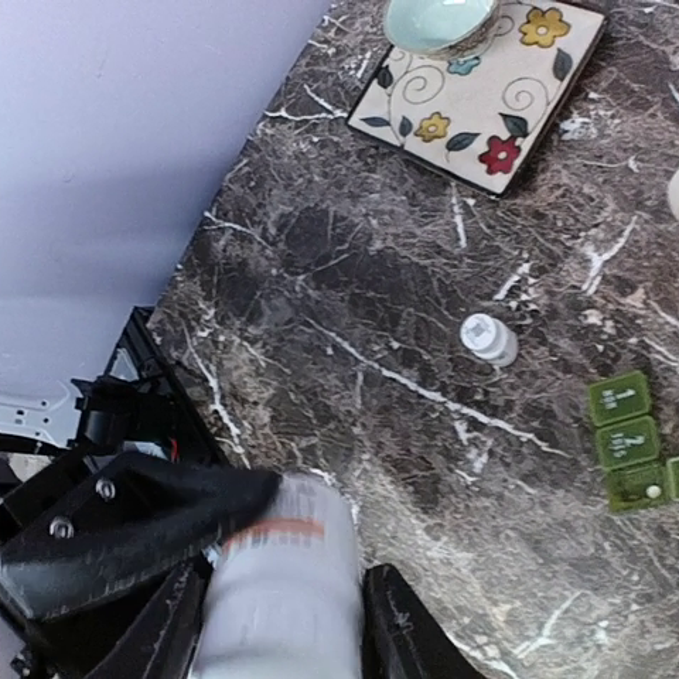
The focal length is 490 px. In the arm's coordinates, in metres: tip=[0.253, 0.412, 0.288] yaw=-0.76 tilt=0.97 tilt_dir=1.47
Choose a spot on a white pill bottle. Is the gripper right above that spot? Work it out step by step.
White pill bottle: at (285, 618)
Going straight down, the gripper lands at: (284, 586)
Error right in the image ≈ 0.013 m
Error up in the image ≈ -0.002 m
Image right, in the arm's axes = (cos(yaw), sin(yaw)) = (cos(-0.76), sin(-0.76)) = (0.725, -0.689)
Image up, in the arm's axes = (-sin(yaw), cos(yaw)) = (0.689, 0.725)
Move = error right × image right + error up × image up = 0.013 × (0.725, -0.689) + (-0.002) × (0.689, 0.725) = (0.008, -0.010) m
Target = tip + move = (0.253, 0.412) + (0.008, -0.010) = (0.261, 0.402) m
Length of the move = √(0.008² + (-0.010)²) = 0.013 m
Lined up (within 0.02 m)? 0.013 < 0.02, so yes
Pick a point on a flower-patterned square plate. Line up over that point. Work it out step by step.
Flower-patterned square plate: at (473, 116)
Going straight down, the gripper lands at: (284, 586)
Error right in the image ≈ -0.016 m (as if seen from straight overhead; perspective puts the point's pixel right of the landing spot)
Error up in the image ≈ 0.313 m
Image right, in the arm's axes = (cos(yaw), sin(yaw)) = (cos(-0.76), sin(-0.76)) = (0.725, -0.689)
Image up, in the arm's axes = (-sin(yaw), cos(yaw)) = (0.689, 0.725)
Move = error right × image right + error up × image up = -0.016 × (0.725, -0.689) + 0.313 × (0.689, 0.725) = (0.204, 0.238) m
Target = tip + move = (0.253, 0.412) + (0.204, 0.238) = (0.457, 0.650) m
Length of the move = √(0.204² + 0.238²) = 0.313 m
Already lined up (within 0.02 m)? 0.313 ≥ 0.02, so no
